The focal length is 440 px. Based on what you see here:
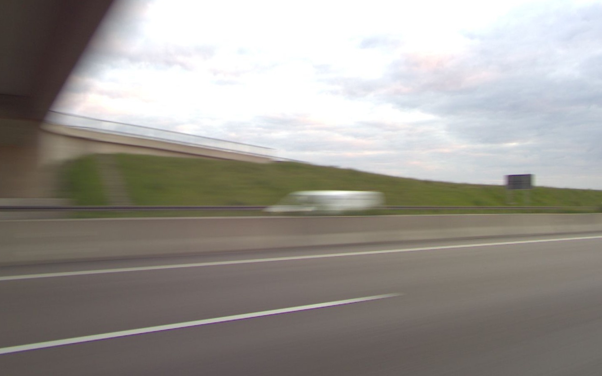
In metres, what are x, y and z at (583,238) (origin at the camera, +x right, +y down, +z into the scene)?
(10.03, 1.77, 17.03)

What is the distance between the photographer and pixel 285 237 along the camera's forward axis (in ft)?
38.1

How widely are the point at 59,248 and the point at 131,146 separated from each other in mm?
30869

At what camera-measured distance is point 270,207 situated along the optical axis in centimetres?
3248

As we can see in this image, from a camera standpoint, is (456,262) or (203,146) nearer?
(456,262)

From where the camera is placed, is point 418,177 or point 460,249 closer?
point 460,249

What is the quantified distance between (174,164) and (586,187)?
71.7 metres

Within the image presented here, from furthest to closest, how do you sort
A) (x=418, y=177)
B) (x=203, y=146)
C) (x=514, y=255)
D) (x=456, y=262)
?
1. (x=418, y=177)
2. (x=203, y=146)
3. (x=514, y=255)
4. (x=456, y=262)

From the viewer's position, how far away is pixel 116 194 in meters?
30.7

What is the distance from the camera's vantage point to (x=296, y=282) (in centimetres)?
739

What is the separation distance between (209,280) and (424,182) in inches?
1984

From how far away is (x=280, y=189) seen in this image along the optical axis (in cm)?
4003

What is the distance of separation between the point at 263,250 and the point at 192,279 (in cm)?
382

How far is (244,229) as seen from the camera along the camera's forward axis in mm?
10922

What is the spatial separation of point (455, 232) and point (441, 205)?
29.4 m

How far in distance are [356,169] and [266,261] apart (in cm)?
4216

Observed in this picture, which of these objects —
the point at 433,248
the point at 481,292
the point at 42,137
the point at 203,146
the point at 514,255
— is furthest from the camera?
the point at 203,146

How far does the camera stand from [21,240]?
796 cm

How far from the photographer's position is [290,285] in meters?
7.12

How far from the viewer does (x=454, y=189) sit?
56216 mm

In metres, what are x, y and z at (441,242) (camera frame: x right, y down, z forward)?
(4.27, 1.64, 14.18)

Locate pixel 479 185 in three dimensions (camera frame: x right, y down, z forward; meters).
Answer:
(23.49, -0.33, 61.63)

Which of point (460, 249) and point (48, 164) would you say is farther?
point (48, 164)
